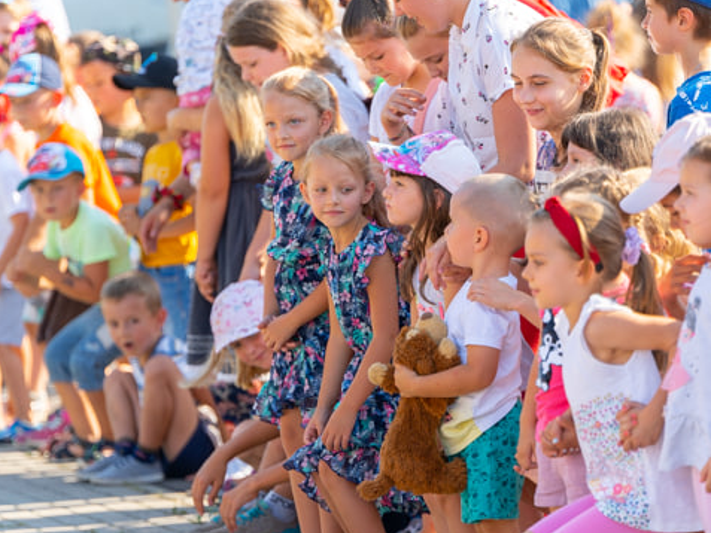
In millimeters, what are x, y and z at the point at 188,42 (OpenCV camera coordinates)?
(-750, -1007, 15151)

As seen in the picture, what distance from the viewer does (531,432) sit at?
391 inches

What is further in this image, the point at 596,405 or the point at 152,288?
the point at 152,288

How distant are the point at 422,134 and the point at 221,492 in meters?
3.50

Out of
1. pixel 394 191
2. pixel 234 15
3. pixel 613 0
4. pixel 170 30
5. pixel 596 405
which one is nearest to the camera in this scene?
pixel 596 405

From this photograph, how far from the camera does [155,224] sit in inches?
622

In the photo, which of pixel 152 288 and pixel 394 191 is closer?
pixel 394 191

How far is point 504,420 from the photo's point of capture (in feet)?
34.8

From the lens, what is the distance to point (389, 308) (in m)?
11.4

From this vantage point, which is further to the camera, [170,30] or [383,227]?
[170,30]

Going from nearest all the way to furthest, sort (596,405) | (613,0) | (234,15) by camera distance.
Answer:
(596,405), (234,15), (613,0)

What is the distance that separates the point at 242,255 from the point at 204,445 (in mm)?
1624

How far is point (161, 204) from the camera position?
624 inches

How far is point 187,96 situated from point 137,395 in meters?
1.54

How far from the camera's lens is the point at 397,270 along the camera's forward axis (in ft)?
37.8

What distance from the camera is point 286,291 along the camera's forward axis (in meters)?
12.3

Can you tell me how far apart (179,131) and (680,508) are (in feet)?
23.9

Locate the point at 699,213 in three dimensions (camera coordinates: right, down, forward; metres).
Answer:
(0.88, -0.14, 8.60)

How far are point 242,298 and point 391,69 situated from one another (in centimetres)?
128

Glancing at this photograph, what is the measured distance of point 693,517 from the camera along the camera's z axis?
8.87 m

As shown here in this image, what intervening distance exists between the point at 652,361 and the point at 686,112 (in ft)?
4.06

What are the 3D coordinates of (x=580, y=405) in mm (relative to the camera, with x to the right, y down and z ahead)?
(618, 383, 9248)

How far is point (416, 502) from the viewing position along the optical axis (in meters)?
11.9
